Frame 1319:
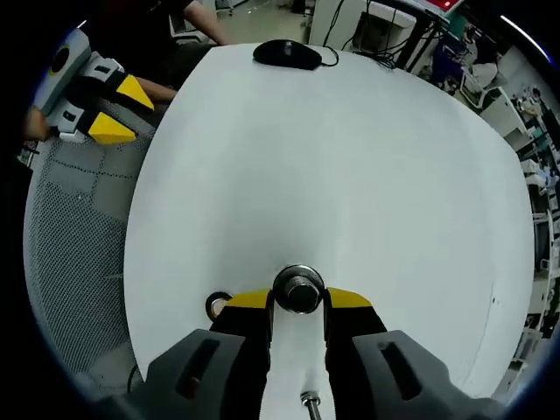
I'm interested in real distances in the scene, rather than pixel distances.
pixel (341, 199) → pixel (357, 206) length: 0.7 in.
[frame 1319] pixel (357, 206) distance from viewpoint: 7.0 in.
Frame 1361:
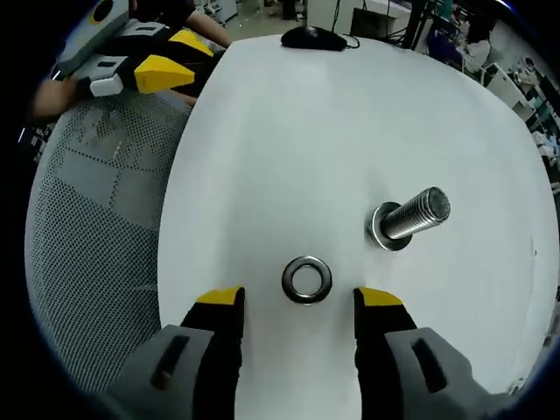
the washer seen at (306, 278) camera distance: 5.0 in.
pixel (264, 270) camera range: 5.2 in.
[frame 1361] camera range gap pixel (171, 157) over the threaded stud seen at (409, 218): 3.9 in.
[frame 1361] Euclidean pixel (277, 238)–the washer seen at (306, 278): 1.5 in.
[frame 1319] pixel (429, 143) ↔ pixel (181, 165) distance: 13.5 in.
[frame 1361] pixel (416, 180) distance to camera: 5.7 in.
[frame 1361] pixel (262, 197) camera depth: 5.9 in.
